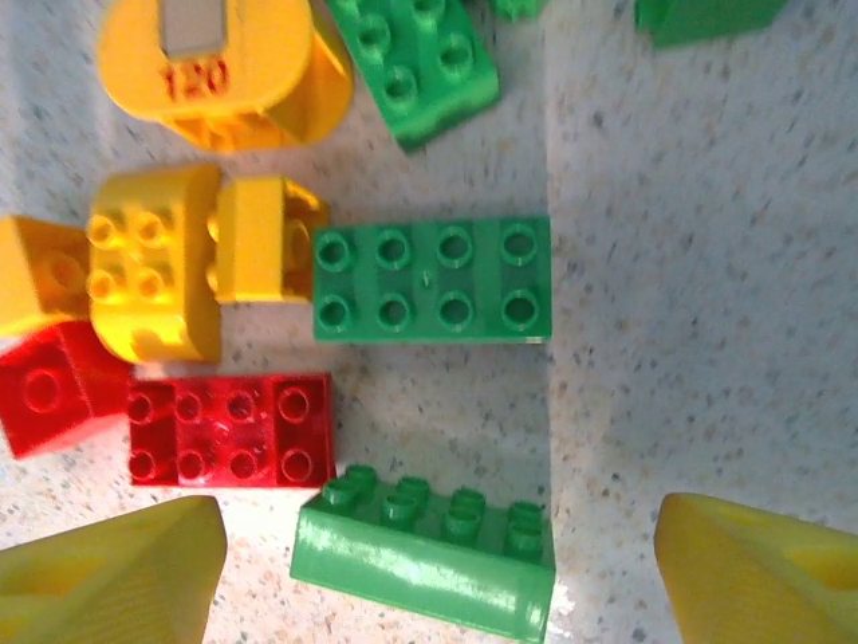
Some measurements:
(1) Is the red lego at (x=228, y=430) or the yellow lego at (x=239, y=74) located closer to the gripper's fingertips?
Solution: red lego
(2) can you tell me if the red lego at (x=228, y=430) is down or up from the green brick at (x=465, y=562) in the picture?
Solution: up
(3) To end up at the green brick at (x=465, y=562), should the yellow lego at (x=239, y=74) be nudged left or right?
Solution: right
